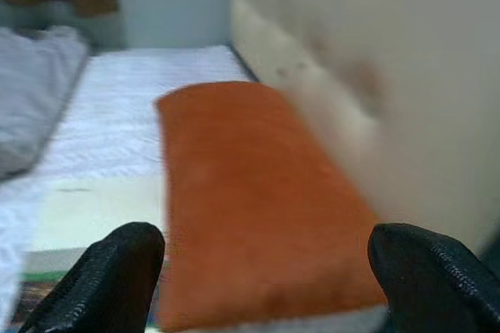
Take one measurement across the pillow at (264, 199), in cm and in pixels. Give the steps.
True size ≈ 20.8 cm
Endpoints: (168, 210), (355, 189)
Size in pixels = sqrt((355 - 168)^2 + (210 - 189)^2) = 188 px
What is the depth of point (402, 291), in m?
0.088
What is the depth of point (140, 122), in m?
0.702
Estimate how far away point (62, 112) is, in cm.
71.9
